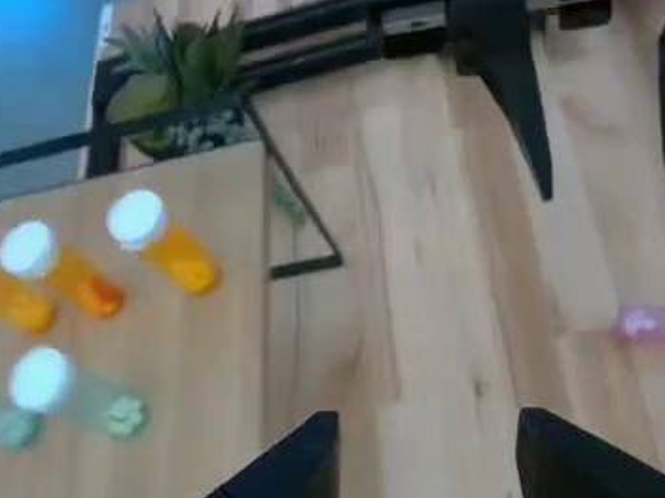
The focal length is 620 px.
Find the gripper displacement, left-right and up-down in the camera view, that aligns it with the white cap at (135,220). Measure in centimetres. Leave out the unit. Positive means right and down.
Answer:
(-11.4, -1.0)
Check: the pink bottle at (650,322) lies to the left of the end effector?
Answer:
nope
Along the tool's pointing axis, how far past the tip is the white cap at (135,220)? Measure in centimetres. Leave out the unit.
Answer:
17.0
how much further does the gripper need to advance to be level with the pink bottle at (650,322)
Measure in centimetres. Leave out the unit.
Answer:
28.5
